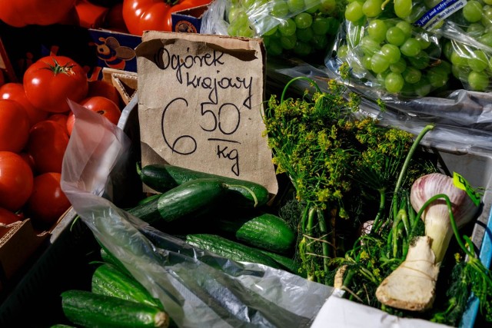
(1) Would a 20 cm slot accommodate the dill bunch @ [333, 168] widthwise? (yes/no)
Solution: yes
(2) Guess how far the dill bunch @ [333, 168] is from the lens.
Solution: Estimated at 68.7 cm.
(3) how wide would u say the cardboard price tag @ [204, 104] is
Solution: It measures about 16.7 cm.
